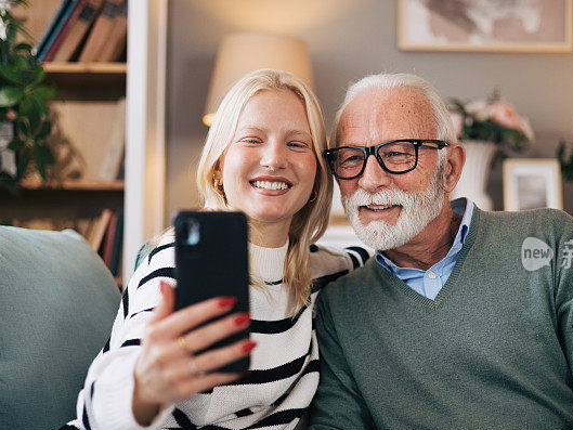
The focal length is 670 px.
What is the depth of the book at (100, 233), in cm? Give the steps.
Edges: (108, 208), (92, 249)
Real size ≈ 17.5 cm
Size in the image = √((108 − 92)² + (249 − 208)²) = 44 px
Depth = focal length × real size / size in the image = 670 × 17.5 / 44 = 266.5 cm
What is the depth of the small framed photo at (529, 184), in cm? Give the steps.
Edges: (502, 184), (562, 184)
Real size ≈ 23.7 cm
Size in the image = 562 − 502 = 60 px
Depth = focal length × real size / size in the image = 670 × 23.7 / 60 = 264.6 cm
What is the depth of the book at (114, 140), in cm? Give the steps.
Edges: (124, 99), (105, 181)
Real size ≈ 33.9 cm
Size in the image = √((124 − 105)² + (181 − 99)²) = 84 px
Depth = focal length × real size / size in the image = 670 × 33.9 / 84 = 270.4 cm
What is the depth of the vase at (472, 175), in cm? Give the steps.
Edges: (482, 141), (479, 208)
Real size ≈ 25.7 cm
Size in the image = √((482 − 479)² + (208 − 141)²) = 67 px
Depth = focal length × real size / size in the image = 670 × 25.7 / 67 = 257.0 cm
